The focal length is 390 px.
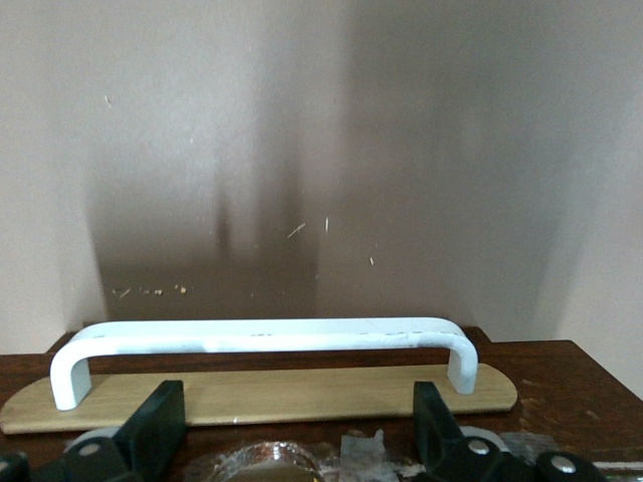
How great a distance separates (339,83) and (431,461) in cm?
22.3

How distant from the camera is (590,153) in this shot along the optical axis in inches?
11.41

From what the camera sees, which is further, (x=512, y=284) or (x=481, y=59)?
(x=512, y=284)

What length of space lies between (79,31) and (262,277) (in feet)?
0.648

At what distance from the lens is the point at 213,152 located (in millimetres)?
267

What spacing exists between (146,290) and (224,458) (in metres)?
0.181

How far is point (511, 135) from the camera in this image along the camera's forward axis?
280 millimetres

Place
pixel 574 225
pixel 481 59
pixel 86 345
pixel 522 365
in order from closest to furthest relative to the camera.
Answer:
pixel 86 345
pixel 522 365
pixel 481 59
pixel 574 225

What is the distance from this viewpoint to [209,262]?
29.6 cm

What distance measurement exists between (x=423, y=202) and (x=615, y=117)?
151 mm

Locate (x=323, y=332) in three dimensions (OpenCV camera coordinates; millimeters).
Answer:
(-1, 39, 171)

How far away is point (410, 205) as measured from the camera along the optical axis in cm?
29.3

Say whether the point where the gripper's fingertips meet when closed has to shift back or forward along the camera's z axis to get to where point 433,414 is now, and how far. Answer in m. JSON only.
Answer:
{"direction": "back", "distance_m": 0.041}

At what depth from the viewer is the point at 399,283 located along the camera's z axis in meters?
0.316

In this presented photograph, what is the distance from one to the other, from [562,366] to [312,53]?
24.9 centimetres

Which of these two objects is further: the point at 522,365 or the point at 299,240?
the point at 299,240

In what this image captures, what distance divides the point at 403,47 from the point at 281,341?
0.203m

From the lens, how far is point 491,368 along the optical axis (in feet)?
0.706

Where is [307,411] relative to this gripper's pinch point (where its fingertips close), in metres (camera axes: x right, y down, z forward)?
(0.003, 0.014, 0.015)

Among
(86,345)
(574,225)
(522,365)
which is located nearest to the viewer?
(86,345)

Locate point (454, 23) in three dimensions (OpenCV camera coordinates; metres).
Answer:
(0.084, -0.144, 0.250)

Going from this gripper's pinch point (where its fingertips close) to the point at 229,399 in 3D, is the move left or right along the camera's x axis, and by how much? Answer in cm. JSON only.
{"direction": "left", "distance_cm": 3.5}

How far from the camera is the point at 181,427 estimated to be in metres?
0.149

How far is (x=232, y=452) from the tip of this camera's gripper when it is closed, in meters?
0.037

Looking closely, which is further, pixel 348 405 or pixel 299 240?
pixel 299 240

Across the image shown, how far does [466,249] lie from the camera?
0.310 meters

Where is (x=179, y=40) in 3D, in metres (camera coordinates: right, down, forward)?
(-0.090, -0.128, 0.241)
